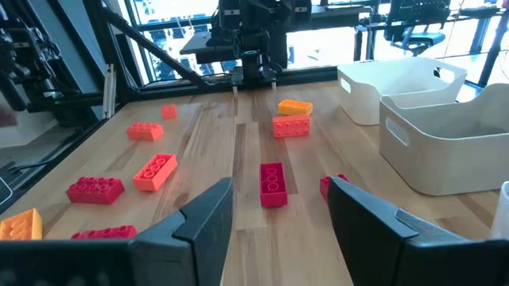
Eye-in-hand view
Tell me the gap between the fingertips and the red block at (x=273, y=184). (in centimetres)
20.9 centimeters.
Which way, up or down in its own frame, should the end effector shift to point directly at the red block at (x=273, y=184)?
Down.
